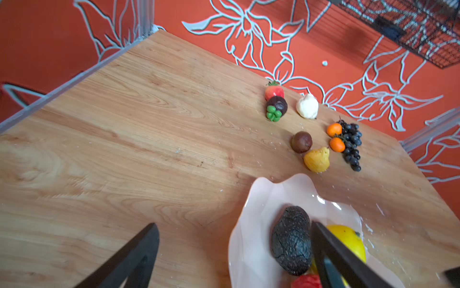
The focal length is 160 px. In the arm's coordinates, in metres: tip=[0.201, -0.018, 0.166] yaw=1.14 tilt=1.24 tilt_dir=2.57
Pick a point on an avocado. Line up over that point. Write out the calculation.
Avocado: pixel (291, 241)
Spot straight below the gripper: (187, 268)
Gap right in the image: about 0.123 m
Gap up in the image: about 0.024 m
Image right, in the arm's axes = (cos(yaw), sin(yaw)) = (cos(1.14), sin(1.14)) = (0.418, 0.909)
Image up, in the arm's axes = (-sin(yaw), cos(yaw)) = (-0.909, 0.418)
Move = gap right * image right + gap up * image up = 0.123 * (0.418, 0.909) + 0.024 * (-0.909, 0.418) = (0.030, 0.122) m
Goal = tip + move = (0.201, -0.018) + (0.030, 0.122) = (0.231, 0.104) m
Distance to move = sqrt(0.030^2 + 0.122^2) = 0.126 m
Lined up before the move (within 0.02 m)? 0.126 >= 0.02, so no
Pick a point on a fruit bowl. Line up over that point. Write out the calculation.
Fruit bowl: pixel (254, 268)
Spot straight below the gripper: (187, 268)
Gap right in the image: about 0.087 m
Gap up in the image: about 0.000 m
Image right, in the arm's axes = (cos(yaw), sin(yaw)) = (cos(1.14), sin(1.14)) = (0.418, 0.909)
Image up, in the arm's axes = (-sin(yaw), cos(yaw)) = (-0.909, 0.418)
Move = gap right * image right + gap up * image up = 0.087 * (0.418, 0.909) + 0.000 * (-0.909, 0.418) = (0.036, 0.079) m
Goal = tip + move = (0.201, -0.018) + (0.036, 0.079) = (0.237, 0.061) m
Distance to move = sqrt(0.036^2 + 0.079^2) = 0.087 m
Lined up before the move (within 0.02 m)? 0.087 >= 0.02, so no
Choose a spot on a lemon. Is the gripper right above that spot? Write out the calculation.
Lemon: pixel (315, 158)
Spot straight below the gripper: (187, 268)
Gap right in the image: about 0.257 m
Gap up in the image: about 0.196 m
Image right, in the arm's axes = (cos(yaw), sin(yaw)) = (cos(1.14), sin(1.14)) = (0.418, 0.909)
Image up, in the arm's axes = (-sin(yaw), cos(yaw)) = (-0.909, 0.418)
Move = gap right * image right + gap up * image up = 0.257 * (0.418, 0.909) + 0.196 * (-0.909, 0.418) = (-0.071, 0.316) m
Goal = tip + move = (0.201, -0.018) + (-0.071, 0.316) = (0.130, 0.298) m
Distance to move = sqrt((-0.071)^2 + 0.316^2) = 0.324 m
Lined up (within 0.02 m)? 0.324 >= 0.02, so no
